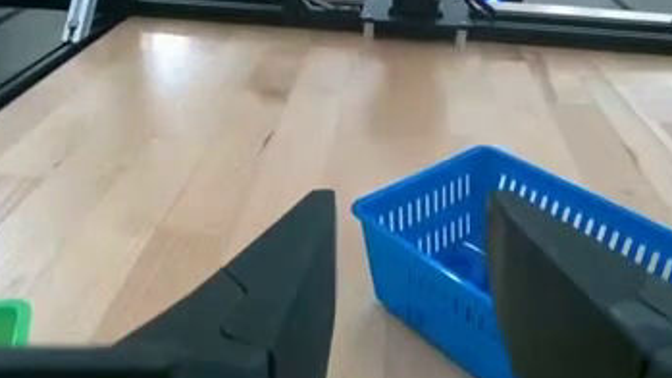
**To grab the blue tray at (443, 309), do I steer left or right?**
right

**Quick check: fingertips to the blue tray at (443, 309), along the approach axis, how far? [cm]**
13.3

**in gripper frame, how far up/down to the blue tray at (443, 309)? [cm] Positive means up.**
-12.0

